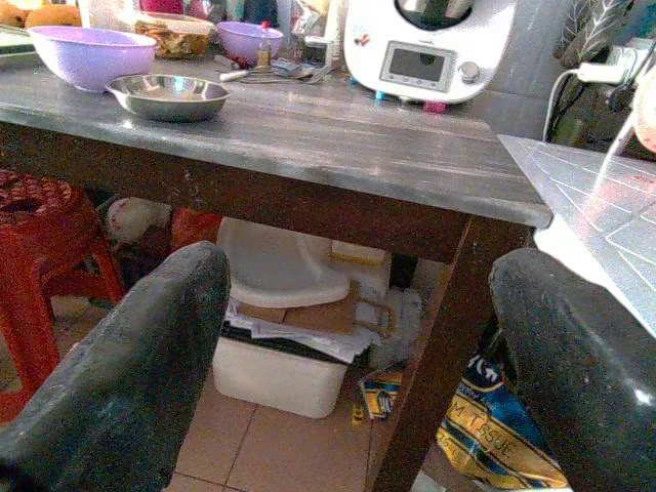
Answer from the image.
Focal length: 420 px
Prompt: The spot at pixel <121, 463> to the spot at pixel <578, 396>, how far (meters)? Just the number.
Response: 0.071

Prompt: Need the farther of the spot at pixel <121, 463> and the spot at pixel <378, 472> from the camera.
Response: spot at pixel <378, 472>

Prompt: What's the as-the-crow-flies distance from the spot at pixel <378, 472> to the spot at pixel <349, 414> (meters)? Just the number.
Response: 0.309

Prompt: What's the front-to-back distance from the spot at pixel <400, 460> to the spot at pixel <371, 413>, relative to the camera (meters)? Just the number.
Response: 0.293

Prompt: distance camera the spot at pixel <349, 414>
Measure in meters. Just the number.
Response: 0.980

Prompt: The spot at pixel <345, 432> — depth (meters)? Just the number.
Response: 0.944

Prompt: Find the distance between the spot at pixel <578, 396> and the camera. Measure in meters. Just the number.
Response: 0.068

